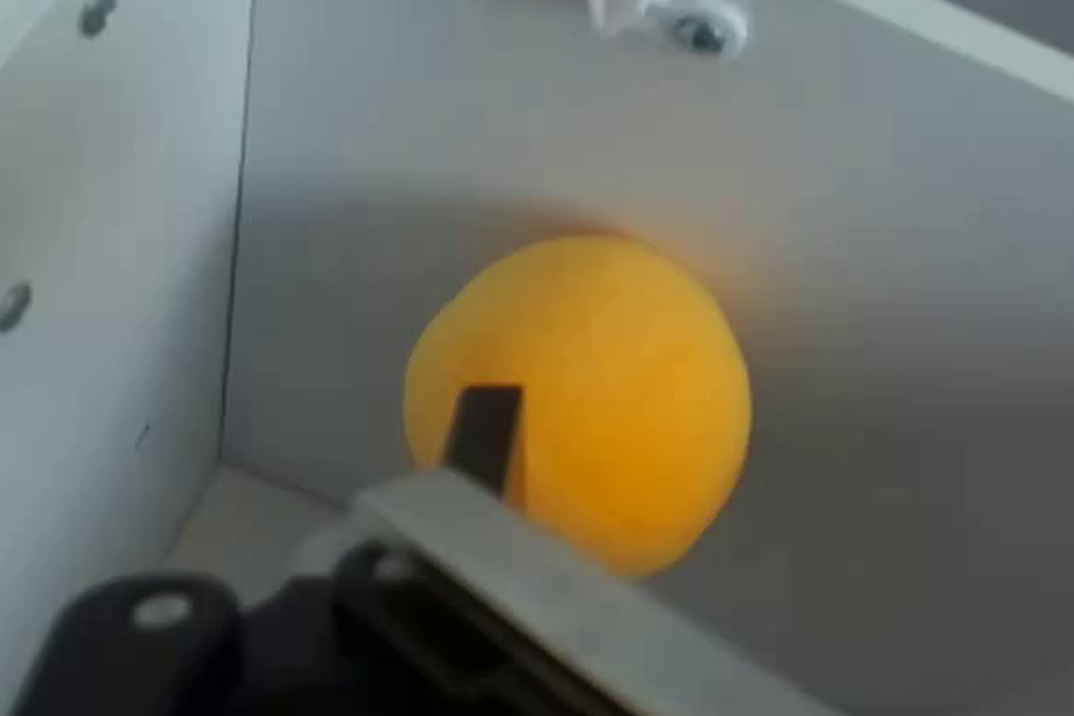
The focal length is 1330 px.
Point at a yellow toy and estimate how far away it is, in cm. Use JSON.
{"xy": [630, 405], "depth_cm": 23.4}
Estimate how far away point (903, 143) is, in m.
0.22
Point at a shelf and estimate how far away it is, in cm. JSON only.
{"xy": [960, 312], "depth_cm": 25.3}
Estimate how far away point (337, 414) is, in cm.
36.5
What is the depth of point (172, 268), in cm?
26.4
